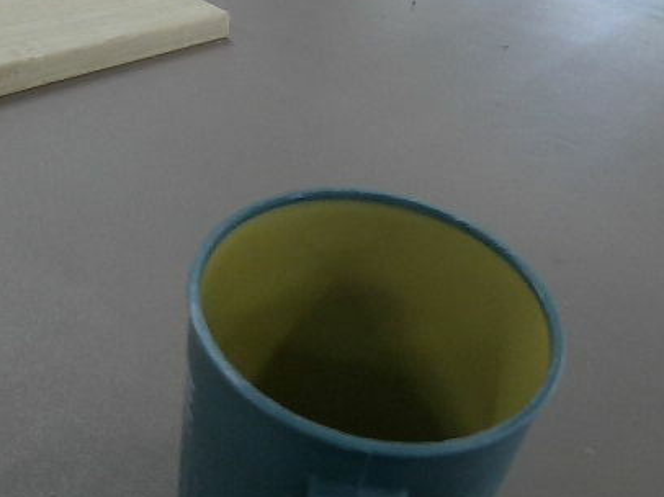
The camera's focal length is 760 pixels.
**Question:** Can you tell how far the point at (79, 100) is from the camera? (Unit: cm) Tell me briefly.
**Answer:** I'd say 39.9 cm.

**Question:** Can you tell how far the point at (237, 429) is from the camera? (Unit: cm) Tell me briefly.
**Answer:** I'd say 14.0 cm.

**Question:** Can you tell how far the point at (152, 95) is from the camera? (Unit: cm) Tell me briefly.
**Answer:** I'd say 41.8 cm.

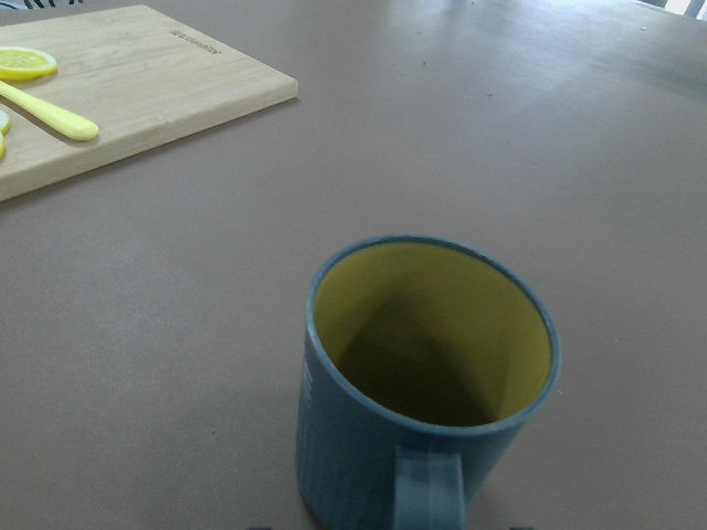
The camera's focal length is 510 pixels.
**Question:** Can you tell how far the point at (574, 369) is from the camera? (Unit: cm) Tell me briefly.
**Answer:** I'd say 28.1 cm.

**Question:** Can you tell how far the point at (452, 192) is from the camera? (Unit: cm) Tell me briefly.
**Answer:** I'd say 39.9 cm.

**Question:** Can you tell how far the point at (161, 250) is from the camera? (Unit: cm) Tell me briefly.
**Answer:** I'd say 30.5 cm.

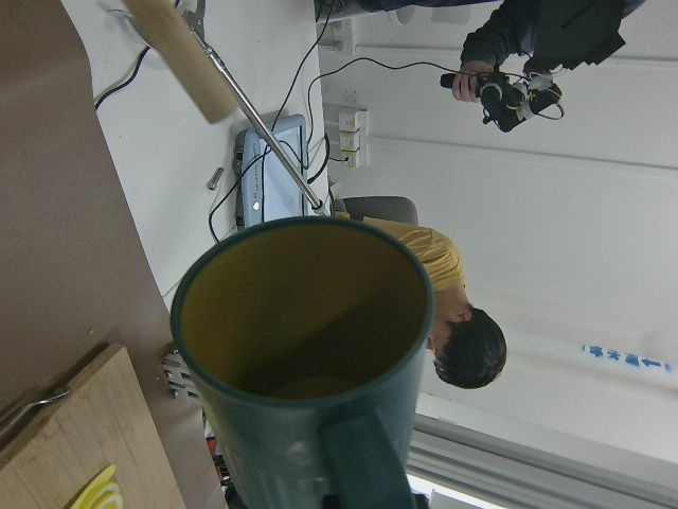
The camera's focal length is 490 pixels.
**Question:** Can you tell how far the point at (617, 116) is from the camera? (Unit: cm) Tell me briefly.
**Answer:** I'd say 203.8 cm.

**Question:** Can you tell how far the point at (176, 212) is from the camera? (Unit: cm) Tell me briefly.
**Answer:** I'd say 69.3 cm.

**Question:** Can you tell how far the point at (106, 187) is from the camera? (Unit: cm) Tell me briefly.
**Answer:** I'd say 43.5 cm.

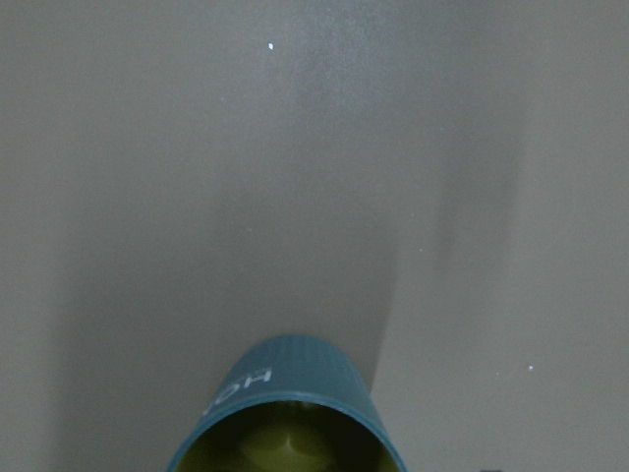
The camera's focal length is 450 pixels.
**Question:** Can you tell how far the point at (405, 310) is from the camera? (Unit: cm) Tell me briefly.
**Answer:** I'd say 24.3 cm.

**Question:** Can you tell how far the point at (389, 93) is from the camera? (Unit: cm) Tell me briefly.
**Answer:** I'd say 24.2 cm.

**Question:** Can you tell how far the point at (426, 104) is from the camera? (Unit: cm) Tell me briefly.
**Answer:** I'd say 24.2 cm.

